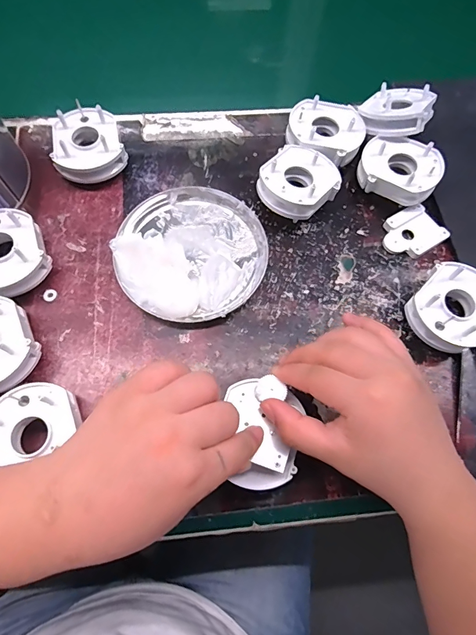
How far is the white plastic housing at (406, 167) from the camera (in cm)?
34.9
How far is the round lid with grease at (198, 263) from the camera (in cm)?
32.1
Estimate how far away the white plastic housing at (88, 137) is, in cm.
35.0
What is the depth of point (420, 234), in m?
0.340
